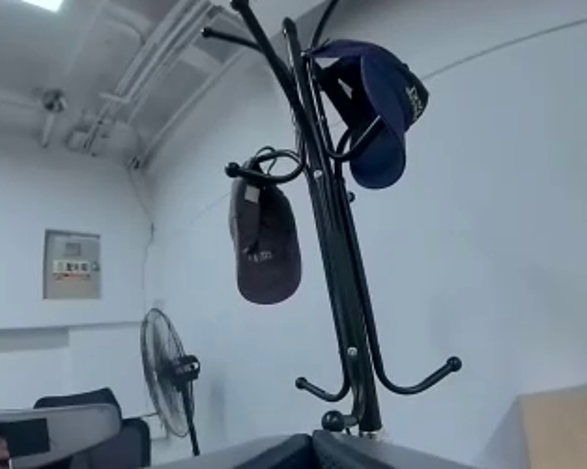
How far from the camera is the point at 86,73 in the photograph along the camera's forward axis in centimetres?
188.2

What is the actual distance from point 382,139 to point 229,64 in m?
2.241

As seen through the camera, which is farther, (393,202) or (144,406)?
(144,406)

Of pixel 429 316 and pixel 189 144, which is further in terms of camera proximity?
pixel 189 144

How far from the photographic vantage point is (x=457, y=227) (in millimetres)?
1046

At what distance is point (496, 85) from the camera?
1035 millimetres

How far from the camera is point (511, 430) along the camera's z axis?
2.411 feet

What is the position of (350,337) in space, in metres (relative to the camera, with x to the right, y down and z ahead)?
(0.073, 0.129, 0.337)

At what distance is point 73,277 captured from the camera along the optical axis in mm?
2006

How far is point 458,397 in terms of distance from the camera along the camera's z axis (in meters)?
0.892

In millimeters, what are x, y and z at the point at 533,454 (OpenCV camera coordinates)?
(650, 561, 461)

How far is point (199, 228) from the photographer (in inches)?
84.88

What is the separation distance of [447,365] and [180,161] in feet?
8.606

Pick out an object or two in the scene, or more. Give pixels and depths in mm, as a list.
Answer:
- rack (339, 243): 386 mm

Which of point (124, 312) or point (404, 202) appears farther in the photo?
point (124, 312)

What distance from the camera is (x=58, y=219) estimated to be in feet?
6.772

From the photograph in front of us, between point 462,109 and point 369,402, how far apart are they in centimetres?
129.1

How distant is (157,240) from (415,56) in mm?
2440
